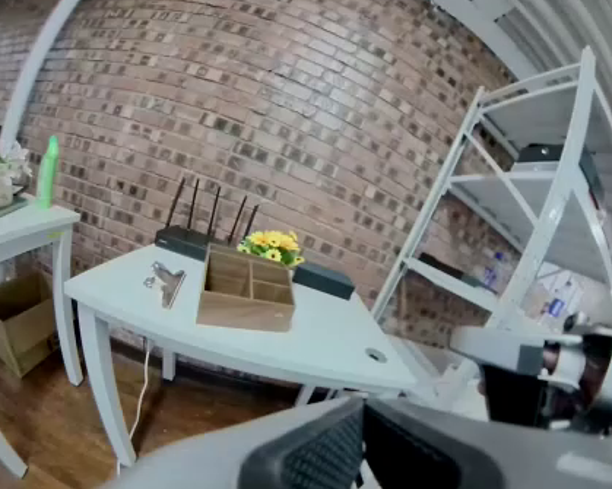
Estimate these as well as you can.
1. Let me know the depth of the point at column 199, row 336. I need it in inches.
14.5
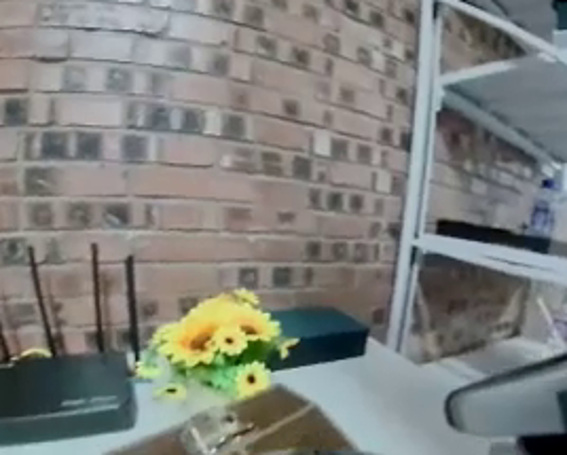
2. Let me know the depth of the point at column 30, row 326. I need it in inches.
19.0
